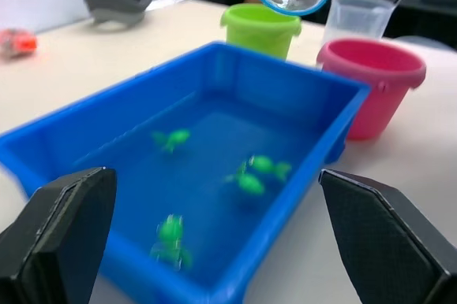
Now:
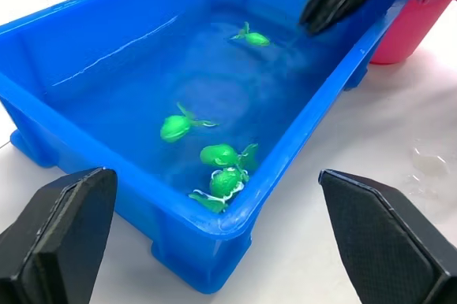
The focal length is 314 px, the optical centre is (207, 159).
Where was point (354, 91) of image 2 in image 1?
[335, 164]
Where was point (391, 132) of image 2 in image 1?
hidden
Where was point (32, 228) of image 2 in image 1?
on the gripper
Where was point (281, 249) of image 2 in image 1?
out of view
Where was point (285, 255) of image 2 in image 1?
out of view
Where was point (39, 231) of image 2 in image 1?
on the gripper
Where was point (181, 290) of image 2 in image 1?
out of view
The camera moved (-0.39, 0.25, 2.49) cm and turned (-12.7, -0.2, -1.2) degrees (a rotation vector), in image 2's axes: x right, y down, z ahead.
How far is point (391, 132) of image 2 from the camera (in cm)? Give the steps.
Match in image 1: hidden, so can't triangulate
Depth by eye ≈ 28.1 cm
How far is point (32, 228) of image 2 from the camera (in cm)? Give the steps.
Match in image 1: it moves with the camera, so can't triangulate
Depth by eye ≈ 6.0 cm
